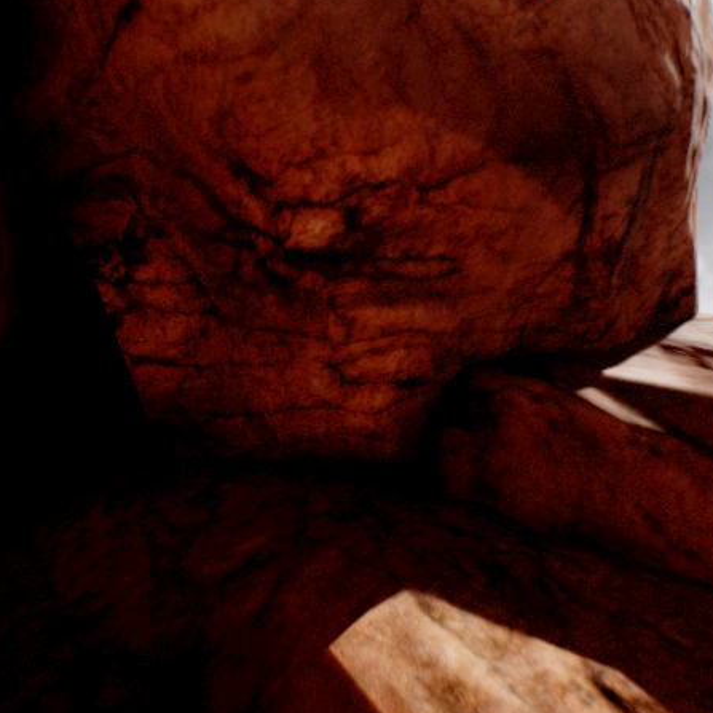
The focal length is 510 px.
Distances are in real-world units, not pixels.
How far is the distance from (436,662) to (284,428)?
3.51 meters

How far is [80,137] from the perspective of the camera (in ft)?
18.5

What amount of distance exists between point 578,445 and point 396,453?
224 centimetres

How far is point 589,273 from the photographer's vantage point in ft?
23.5

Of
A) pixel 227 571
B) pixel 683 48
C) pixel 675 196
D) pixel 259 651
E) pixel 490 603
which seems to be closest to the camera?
pixel 259 651

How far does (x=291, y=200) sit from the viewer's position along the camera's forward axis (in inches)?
208

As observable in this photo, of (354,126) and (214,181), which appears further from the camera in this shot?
(214,181)

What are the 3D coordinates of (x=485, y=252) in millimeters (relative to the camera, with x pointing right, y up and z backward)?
(1507, 1238, -6031)

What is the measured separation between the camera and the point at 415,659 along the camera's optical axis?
4.33 metres

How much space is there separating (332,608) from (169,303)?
3981 millimetres

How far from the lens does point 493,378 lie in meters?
6.79

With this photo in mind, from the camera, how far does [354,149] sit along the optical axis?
16.7ft

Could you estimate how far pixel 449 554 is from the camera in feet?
17.9

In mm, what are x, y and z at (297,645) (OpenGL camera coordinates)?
(-503, -2376, -4386)

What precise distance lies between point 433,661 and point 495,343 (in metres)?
4.15

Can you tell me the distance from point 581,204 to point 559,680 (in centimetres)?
500

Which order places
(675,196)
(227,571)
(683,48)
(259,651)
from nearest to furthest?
(259,651) < (227,571) < (683,48) < (675,196)

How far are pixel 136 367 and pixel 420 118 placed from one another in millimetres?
4680

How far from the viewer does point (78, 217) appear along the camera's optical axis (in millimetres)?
5999

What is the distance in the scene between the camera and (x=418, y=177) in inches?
209

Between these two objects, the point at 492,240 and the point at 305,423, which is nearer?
the point at 492,240

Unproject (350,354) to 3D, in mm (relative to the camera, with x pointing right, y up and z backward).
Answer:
(-91, 37, -6158)

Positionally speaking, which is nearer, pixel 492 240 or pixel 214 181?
pixel 214 181
